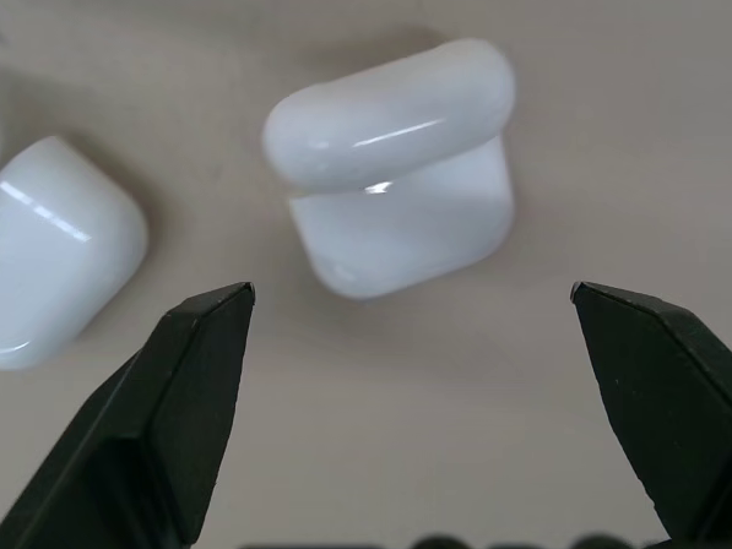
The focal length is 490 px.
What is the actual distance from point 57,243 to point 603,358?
109mm

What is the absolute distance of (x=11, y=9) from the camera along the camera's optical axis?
9.6 cm

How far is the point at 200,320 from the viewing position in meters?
0.077

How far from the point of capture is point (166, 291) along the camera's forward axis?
0.365 feet

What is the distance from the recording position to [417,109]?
3.60 inches

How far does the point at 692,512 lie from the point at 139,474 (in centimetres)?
7.6

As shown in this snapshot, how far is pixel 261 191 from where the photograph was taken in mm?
107

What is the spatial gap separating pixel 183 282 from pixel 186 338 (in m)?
0.043

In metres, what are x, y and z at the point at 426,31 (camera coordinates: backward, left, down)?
(-0.102, -0.013, -0.052)

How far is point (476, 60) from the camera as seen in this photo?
0.091m

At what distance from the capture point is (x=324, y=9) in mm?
100

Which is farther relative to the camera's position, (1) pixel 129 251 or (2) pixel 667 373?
(1) pixel 129 251

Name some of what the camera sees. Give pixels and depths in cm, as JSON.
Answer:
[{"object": "white case", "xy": [397, 163], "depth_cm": 9.8}]

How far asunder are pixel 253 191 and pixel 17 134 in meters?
0.053

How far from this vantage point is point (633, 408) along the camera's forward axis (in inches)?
3.11

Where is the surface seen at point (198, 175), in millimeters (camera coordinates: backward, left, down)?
(-106, 37, -22)

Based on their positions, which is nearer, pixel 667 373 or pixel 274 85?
pixel 667 373
